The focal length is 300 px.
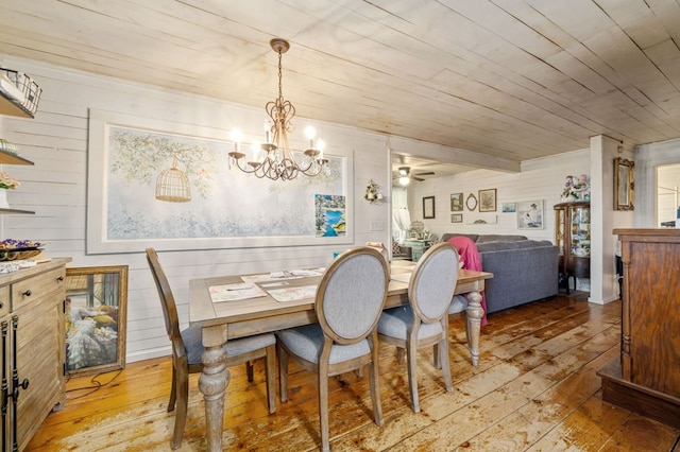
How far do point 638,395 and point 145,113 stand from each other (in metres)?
4.04

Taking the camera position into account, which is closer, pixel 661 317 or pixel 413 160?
pixel 661 317

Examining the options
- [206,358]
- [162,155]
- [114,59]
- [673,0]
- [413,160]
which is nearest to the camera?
[206,358]

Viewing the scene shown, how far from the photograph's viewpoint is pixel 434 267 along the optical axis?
72.6 inches

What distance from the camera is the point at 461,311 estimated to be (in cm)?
240

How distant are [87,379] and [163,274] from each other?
149 centimetres

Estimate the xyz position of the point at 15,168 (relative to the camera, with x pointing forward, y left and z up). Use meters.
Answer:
(2.18, 2.35, 0.42)

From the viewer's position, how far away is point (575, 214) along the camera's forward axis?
4785mm

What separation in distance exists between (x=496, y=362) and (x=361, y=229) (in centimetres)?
196

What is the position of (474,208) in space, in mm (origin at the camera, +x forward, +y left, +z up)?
(6641, -2963, 386)

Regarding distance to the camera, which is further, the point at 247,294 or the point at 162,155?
the point at 162,155

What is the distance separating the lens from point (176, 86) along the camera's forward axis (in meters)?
2.60

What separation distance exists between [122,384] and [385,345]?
211 cm

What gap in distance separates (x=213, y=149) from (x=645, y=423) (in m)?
3.64

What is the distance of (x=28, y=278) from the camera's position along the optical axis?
1.45 m

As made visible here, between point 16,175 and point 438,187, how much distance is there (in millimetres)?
7198

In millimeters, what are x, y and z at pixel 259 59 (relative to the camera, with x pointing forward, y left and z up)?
(2197, 585, 1213)

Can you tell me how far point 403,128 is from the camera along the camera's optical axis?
3783mm

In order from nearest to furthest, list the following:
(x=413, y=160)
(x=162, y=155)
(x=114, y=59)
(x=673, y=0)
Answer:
(x=673, y=0), (x=114, y=59), (x=162, y=155), (x=413, y=160)

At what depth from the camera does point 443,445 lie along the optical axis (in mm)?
1553

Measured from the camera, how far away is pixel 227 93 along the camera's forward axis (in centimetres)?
274

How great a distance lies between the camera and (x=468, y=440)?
1579mm
